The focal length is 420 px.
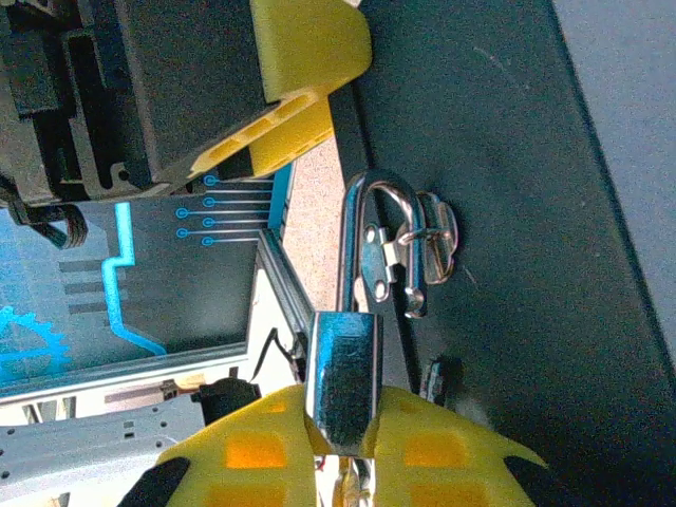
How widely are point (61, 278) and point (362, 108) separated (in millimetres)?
640

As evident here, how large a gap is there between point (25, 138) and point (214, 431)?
96mm

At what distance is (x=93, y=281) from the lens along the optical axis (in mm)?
629

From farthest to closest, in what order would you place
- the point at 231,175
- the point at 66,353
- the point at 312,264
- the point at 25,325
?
the point at 66,353, the point at 25,325, the point at 312,264, the point at 231,175

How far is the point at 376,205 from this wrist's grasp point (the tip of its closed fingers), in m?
0.058

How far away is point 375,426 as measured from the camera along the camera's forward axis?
7.4 centimetres

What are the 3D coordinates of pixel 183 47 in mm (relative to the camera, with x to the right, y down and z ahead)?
(-38, -51, 99)

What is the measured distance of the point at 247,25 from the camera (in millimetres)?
98

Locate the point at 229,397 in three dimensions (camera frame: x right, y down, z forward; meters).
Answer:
(-0.115, 0.147, 0.433)

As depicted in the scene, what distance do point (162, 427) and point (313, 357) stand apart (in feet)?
1.247

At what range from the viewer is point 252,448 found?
71 millimetres

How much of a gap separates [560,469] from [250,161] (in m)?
0.155

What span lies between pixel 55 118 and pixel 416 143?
0.312 ft

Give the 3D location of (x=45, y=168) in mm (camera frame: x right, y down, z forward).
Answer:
(-79, -24, 110)

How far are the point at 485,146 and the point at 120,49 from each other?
96 millimetres

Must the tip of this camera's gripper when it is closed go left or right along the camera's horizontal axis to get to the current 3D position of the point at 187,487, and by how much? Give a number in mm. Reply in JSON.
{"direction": "left", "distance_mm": 22}

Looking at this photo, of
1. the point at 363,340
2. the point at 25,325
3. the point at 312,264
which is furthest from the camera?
the point at 25,325

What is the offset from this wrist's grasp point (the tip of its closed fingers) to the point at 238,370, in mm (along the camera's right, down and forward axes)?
(-211, 198, 759)

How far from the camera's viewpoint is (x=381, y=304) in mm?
121

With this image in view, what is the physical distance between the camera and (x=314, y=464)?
0.202 ft

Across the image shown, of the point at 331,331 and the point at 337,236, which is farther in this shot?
the point at 337,236

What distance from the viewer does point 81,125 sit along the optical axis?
0.352ft

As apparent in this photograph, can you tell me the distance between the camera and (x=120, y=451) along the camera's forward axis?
361 millimetres

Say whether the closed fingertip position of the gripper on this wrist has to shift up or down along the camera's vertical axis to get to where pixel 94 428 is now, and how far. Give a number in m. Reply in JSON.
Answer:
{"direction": "down", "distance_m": 0.118}

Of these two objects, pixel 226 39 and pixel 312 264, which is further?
pixel 312 264

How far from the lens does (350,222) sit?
88 mm

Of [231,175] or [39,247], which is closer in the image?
[231,175]
